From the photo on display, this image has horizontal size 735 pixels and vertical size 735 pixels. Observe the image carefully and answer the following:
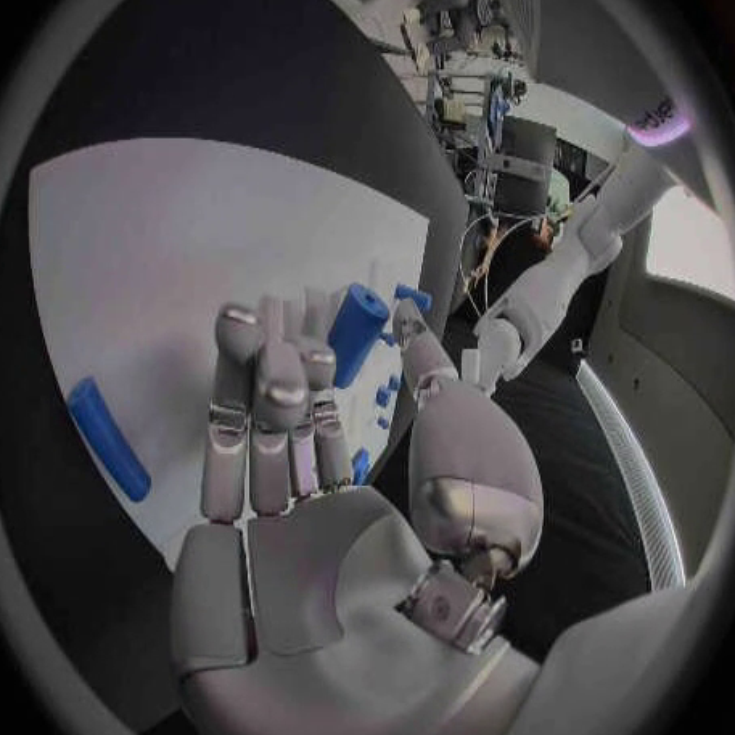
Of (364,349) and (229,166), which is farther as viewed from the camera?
(364,349)

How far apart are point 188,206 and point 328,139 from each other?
99mm

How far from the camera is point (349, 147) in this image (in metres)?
0.130

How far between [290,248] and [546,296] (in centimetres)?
41.5

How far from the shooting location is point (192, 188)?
6.1 cm

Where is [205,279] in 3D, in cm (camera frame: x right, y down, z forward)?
(-7.6, -3.4, 8.1)

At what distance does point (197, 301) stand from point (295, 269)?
0.208 ft

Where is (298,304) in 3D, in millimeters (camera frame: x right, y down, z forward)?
(-47, -34, 139)

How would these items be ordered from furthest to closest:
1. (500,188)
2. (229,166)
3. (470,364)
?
(500,188), (470,364), (229,166)

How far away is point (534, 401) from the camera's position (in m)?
1.635

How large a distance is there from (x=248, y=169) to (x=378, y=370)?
0.242 m

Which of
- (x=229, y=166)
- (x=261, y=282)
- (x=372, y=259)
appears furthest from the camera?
(x=372, y=259)

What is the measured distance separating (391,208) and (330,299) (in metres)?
0.111

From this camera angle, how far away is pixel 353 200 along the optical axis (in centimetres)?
15.1

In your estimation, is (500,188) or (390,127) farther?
(500,188)

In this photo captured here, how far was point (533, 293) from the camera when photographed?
318 mm

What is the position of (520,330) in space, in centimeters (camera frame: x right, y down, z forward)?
(28.0, -5.3, 33.8)

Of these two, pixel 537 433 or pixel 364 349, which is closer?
pixel 364 349

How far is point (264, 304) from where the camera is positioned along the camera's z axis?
11.6 centimetres

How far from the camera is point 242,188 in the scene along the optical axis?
0.265 ft

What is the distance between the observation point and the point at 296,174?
10.3 centimetres

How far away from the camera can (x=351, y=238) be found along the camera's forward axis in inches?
6.41

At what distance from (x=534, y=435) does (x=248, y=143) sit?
1.854 m
